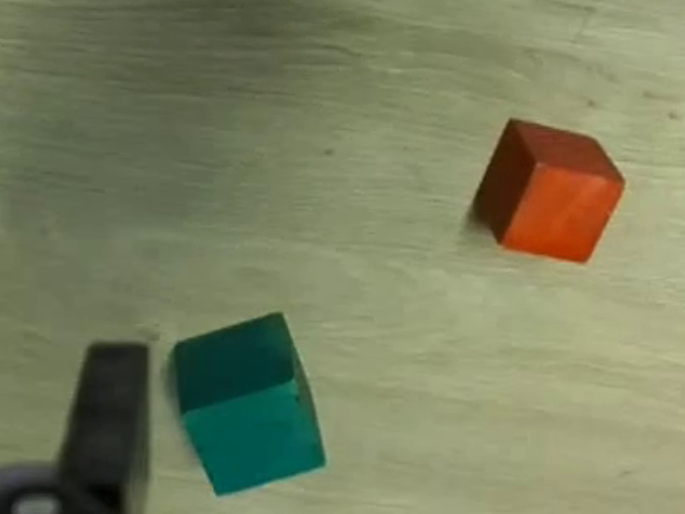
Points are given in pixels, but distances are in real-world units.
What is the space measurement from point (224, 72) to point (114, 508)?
0.377 meters

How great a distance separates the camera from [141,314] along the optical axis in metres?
0.545

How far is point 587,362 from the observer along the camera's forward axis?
0.597 metres

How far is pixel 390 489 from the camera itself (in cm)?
62.6

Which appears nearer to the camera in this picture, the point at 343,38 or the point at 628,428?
the point at 343,38

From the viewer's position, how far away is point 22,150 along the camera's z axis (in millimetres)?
494

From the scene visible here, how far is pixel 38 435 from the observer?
0.577 metres

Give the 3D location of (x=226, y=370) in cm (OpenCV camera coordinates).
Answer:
(-5.1, 4.9, 53.7)

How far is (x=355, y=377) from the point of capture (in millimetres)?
583

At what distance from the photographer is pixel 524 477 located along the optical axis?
0.634 metres

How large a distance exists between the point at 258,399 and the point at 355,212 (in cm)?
8.9

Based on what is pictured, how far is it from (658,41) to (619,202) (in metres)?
0.074

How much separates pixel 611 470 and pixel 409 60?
258 mm

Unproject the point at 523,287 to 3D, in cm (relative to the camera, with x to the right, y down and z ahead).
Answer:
(8.0, 1.4, 56.8)

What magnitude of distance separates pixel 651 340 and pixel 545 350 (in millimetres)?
49

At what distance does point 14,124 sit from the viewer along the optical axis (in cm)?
48.7

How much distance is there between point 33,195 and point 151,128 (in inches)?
2.30

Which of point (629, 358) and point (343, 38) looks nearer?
point (343, 38)

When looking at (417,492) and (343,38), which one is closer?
(343,38)

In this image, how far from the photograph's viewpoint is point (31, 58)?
473 millimetres

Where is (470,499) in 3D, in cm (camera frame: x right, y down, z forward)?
(6.4, 12.3, 63.8)
